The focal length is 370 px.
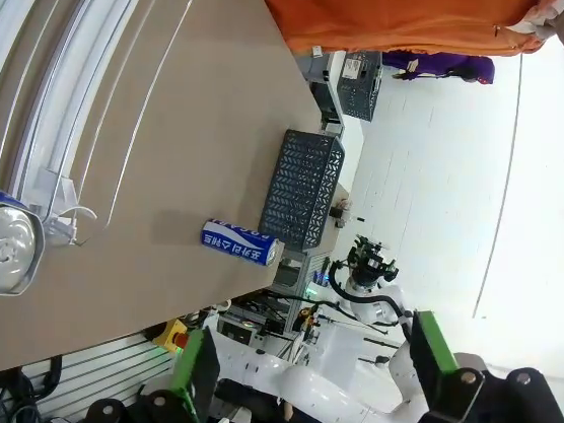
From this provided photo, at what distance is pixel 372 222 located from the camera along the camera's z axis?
3.849 m

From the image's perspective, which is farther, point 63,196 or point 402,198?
point 402,198

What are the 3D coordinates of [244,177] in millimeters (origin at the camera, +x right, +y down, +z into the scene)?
(-78, -73, 765)

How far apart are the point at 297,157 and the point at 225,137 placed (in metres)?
0.304

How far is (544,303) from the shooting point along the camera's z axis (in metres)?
3.100

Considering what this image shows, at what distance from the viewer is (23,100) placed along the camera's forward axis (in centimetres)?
25.2

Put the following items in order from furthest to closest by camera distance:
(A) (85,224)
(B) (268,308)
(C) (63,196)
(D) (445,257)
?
1. (D) (445,257)
2. (B) (268,308)
3. (A) (85,224)
4. (C) (63,196)

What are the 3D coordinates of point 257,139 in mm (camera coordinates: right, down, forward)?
(-53, -152, 763)

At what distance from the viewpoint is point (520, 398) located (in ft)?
0.242

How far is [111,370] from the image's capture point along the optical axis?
67.6cm

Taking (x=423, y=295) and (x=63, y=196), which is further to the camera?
(x=423, y=295)

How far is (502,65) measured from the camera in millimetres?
3544

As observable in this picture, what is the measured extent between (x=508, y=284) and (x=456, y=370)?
3.988 m

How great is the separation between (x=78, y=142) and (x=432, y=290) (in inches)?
148.83

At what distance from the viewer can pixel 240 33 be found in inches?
22.24

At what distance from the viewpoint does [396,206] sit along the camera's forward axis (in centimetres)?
378.9

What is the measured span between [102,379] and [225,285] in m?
0.352
